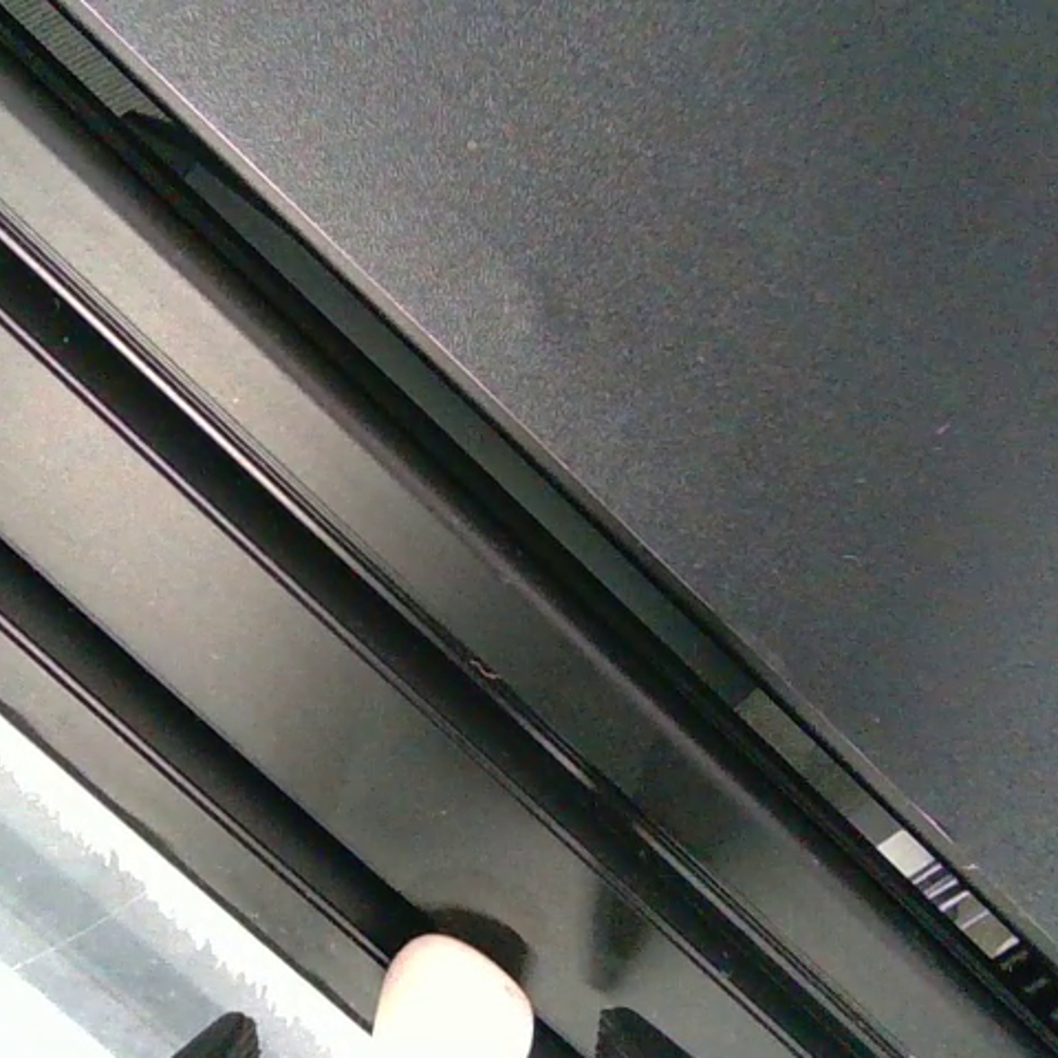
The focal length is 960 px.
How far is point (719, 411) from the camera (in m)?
0.097
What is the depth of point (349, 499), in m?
0.104
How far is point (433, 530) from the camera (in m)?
0.104
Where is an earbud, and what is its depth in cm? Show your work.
Location: (455, 1003)
Endpoints: (382, 996), (525, 996)
Span in the image = 525 − 382 = 143 px
Actual span ≈ 1.7 cm
Distance from the camera = focal length × actual span ÷ span in the image = 960 × 1.7 ÷ 143 = 11.4 cm
